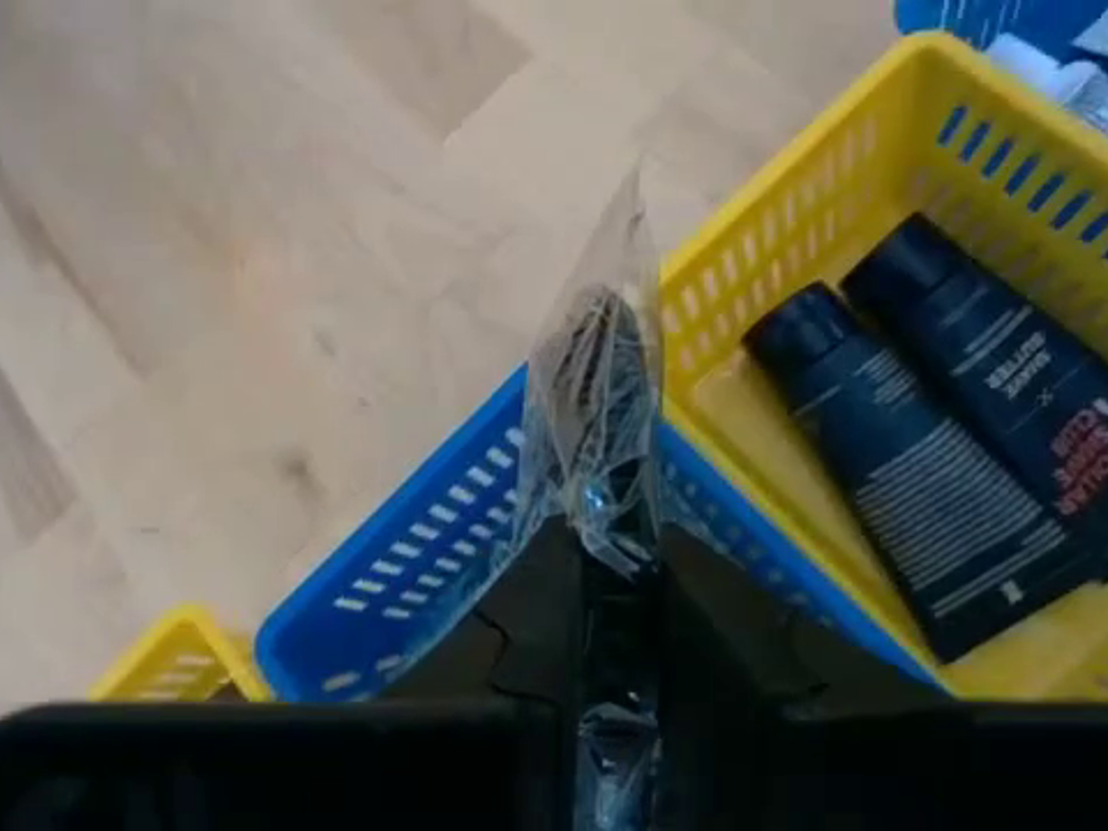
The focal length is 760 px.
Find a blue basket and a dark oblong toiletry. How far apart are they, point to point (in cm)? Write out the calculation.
Blue basket: at (402, 578), depth: about 21.0 cm
Dark oblong toiletry: at (982, 557), depth: about 19.4 cm
Difference across the image: about 15.2 cm
Depth difference = 21.0 - 19.4 = 1.6 cm
Distance = sqrt(difference across the image^2 + depth difference^2) = sqrt(15.2^2 + 1.6^2) = 15.3 cm
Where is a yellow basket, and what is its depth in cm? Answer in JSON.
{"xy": [940, 141], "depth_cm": 20.5}
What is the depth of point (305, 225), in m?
0.28
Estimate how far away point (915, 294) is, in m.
0.21
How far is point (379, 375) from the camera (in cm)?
25.9
